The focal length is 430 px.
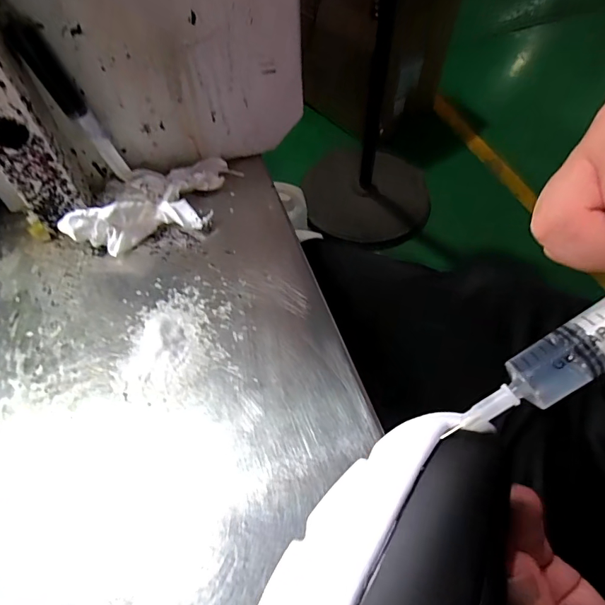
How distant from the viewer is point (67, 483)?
25.9cm

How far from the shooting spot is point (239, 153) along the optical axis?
0.402 m

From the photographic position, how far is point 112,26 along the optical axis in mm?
287

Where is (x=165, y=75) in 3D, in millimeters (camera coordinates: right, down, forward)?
(-103, -171, 324)

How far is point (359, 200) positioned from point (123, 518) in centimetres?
120.2

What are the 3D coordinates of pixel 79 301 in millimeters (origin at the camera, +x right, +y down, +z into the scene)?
(-169, -1, 325)

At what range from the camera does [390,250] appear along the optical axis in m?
1.290

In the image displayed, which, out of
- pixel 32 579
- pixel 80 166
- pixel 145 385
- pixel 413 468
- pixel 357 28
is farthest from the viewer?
pixel 357 28

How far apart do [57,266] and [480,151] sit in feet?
5.002

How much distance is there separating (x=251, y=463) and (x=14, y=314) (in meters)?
0.214

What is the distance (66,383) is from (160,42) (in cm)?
24.6

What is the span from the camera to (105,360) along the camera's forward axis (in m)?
0.299

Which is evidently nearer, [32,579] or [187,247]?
[32,579]

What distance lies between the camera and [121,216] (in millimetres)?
331

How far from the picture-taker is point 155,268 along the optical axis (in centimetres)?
34.0

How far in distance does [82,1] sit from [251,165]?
171mm

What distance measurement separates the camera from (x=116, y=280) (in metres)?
0.335

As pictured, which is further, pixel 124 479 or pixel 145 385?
pixel 145 385

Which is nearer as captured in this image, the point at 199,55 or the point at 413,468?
the point at 413,468

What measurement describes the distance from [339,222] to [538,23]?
5.520 feet

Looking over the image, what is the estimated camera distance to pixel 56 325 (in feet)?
1.030

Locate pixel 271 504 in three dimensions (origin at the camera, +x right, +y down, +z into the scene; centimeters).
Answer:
(-1.8, 11.5, 24.6)

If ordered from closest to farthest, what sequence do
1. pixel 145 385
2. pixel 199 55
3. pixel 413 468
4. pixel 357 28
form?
1. pixel 413 468
2. pixel 145 385
3. pixel 199 55
4. pixel 357 28
